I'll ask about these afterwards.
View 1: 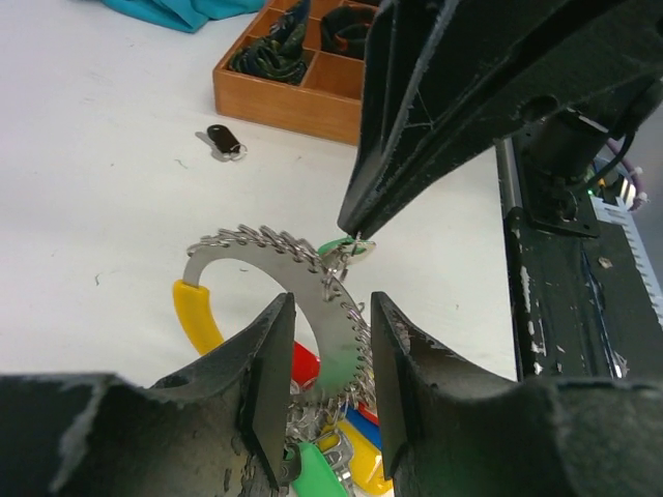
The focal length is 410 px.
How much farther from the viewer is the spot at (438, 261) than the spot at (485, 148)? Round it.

23 cm.

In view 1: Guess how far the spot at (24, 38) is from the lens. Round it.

47 cm.

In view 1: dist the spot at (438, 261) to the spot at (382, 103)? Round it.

21 cm.

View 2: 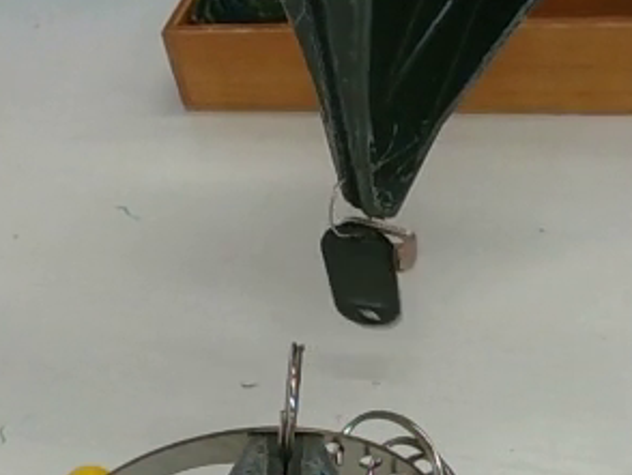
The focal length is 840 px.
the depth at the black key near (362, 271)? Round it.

24 cm.

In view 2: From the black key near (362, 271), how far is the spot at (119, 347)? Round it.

15 cm.

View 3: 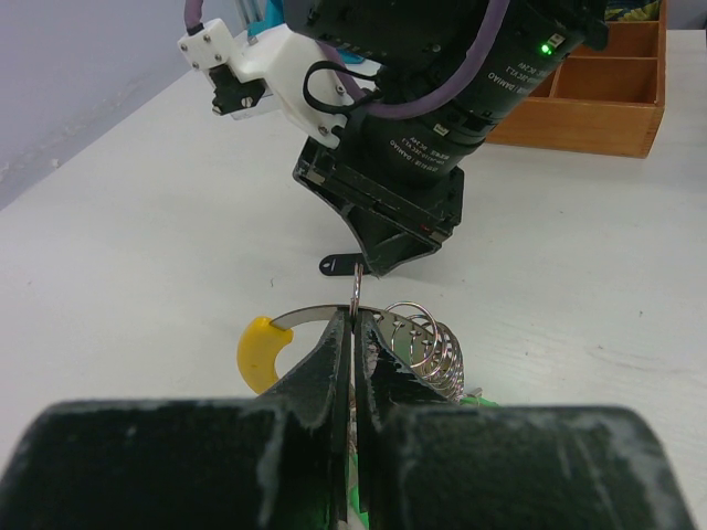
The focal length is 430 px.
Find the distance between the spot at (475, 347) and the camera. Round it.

28 cm.

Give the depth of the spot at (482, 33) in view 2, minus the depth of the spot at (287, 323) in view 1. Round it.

10 cm.

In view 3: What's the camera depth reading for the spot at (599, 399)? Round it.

25 cm.

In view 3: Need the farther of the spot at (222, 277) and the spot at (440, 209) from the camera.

The spot at (222, 277).

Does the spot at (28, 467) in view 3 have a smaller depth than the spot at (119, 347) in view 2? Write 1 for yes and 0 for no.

1

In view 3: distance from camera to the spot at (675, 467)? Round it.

22 cm.

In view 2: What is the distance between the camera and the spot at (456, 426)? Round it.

30 cm.

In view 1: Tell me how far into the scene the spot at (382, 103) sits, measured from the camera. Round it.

15 cm.

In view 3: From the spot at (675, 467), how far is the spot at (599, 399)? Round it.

5 cm.

